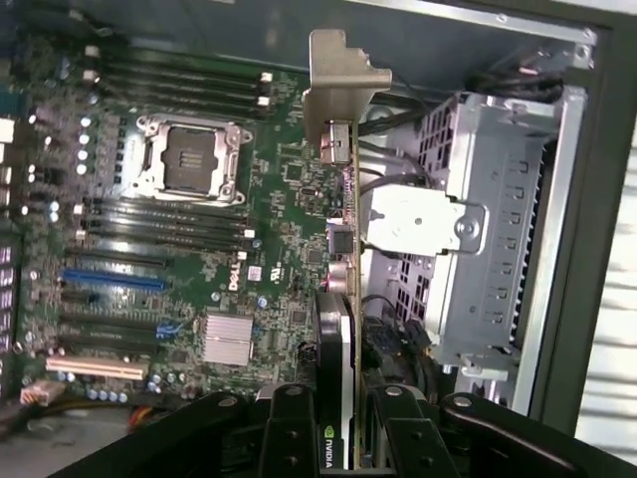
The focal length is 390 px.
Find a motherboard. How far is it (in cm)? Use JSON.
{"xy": [177, 196], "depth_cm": 35.3}
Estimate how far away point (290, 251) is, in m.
0.365
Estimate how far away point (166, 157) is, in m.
0.349
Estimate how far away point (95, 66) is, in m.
0.330
